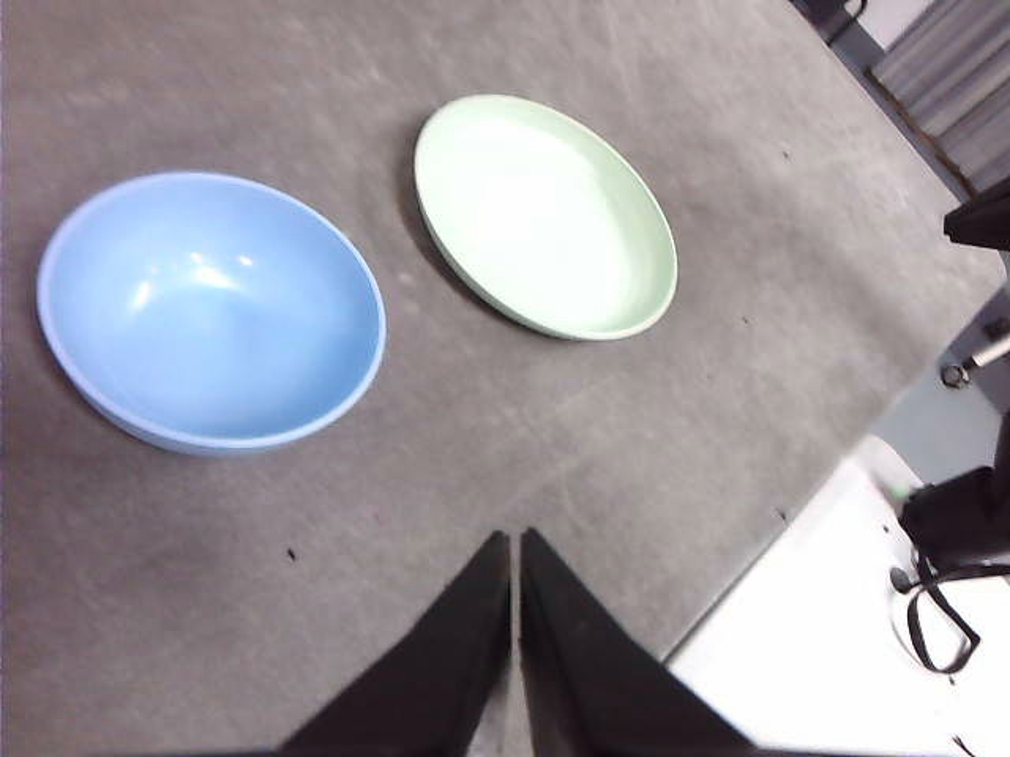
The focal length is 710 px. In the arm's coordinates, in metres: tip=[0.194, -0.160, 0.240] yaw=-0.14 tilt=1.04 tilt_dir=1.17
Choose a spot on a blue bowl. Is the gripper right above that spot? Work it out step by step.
Blue bowl: at (212, 314)
Going straight down, the gripper lands at: (296, 750)
Error right in the image: about -0.077 m
Error up in the image: about 0.181 m
Image right, in the arm's axes = (cos(yaw), sin(yaw)) = (cos(-0.14), sin(-0.14)) = (0.990, -0.140)
Image up, in the arm's axes = (-sin(yaw), cos(yaw)) = (0.140, 0.990)
Move = error right * image right + error up * image up = -0.077 * (0.990, -0.140) + 0.181 * (0.140, 0.990) = (-0.051, 0.190) m
Target = tip + move = (0.194, -0.160) + (-0.051, 0.190) = (0.143, 0.030) m
Distance to move = sqrt((-0.051)^2 + 0.190^2) = 0.197 m
Lined up (within 0.02 m)? 0.197 >= 0.02, so no
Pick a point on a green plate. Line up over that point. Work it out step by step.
Green plate: at (538, 213)
Going straight down, the gripper lands at: (296, 750)
Error right in the image: about 0.104 m
Error up in the image: about 0.344 m
Image right, in the arm's axes = (cos(yaw), sin(yaw)) = (cos(-0.14), sin(-0.14)) = (0.990, -0.140)
Image up, in the arm's axes = (-sin(yaw), cos(yaw)) = (0.140, 0.990)
Move = error right * image right + error up * image up = 0.104 * (0.990, -0.140) + 0.344 * (0.140, 0.990) = (0.151, 0.326) m
Target = tip + move = (0.194, -0.160) + (0.151, 0.326) = (0.345, 0.166) m
Distance to move = sqrt(0.151^2 + 0.326^2) = 0.359 m
Lined up before moving (within 0.02 m)? 0.359 >= 0.02, so no
